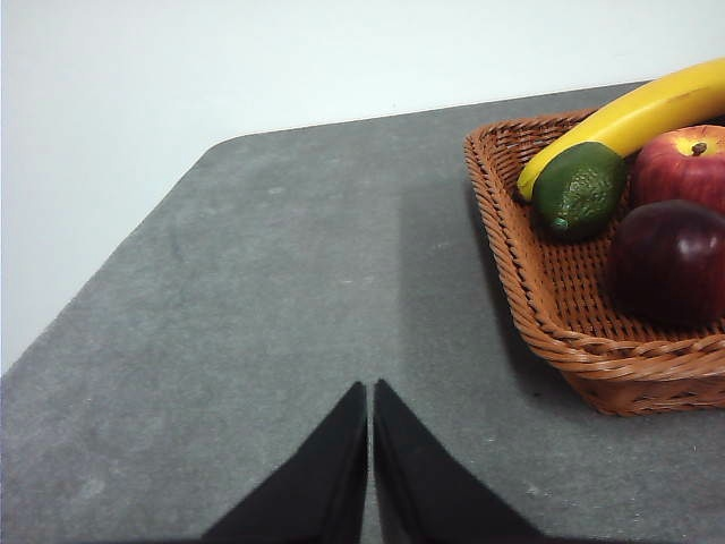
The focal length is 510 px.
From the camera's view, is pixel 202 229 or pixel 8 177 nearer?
pixel 202 229

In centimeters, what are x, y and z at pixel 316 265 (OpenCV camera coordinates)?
(-4.3, -0.5, 40.5)

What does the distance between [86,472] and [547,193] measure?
314 millimetres

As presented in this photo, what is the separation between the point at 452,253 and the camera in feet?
1.276

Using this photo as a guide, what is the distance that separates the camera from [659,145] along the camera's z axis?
1.034 ft

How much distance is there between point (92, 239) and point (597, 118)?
0.747m

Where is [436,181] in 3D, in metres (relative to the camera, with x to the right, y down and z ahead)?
(0.064, -0.089, 0.501)

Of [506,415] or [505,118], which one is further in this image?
[505,118]

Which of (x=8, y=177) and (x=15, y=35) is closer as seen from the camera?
(x=15, y=35)

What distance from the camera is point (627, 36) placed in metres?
0.646

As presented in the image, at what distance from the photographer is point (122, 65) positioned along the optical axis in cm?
69.5

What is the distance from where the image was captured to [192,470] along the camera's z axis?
0.259 metres

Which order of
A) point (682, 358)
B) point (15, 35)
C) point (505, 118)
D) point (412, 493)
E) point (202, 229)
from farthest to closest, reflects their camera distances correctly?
point (15, 35)
point (505, 118)
point (202, 229)
point (682, 358)
point (412, 493)

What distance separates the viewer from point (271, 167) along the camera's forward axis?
630 mm

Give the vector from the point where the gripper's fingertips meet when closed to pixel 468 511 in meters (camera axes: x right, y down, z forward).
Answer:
(0.012, 0.003, -0.052)

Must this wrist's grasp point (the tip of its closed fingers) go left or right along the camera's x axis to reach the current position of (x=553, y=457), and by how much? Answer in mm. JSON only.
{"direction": "right", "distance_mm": 82}

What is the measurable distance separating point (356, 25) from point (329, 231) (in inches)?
13.34

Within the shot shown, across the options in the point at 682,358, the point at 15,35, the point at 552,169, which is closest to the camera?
the point at 682,358

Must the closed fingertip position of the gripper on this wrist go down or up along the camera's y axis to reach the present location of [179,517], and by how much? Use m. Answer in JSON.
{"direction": "down", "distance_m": 0.083}

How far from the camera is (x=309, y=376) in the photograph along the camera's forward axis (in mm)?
301

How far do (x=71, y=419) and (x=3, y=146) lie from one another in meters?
0.632

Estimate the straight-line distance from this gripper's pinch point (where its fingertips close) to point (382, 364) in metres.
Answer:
0.180

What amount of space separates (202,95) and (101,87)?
142 mm

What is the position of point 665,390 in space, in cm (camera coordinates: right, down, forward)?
(12.8, 5.1, 22.4)

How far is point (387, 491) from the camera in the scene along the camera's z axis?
0.100 m

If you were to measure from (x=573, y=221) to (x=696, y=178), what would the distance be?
2.73 inches

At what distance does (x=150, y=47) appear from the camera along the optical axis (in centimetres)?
68.1
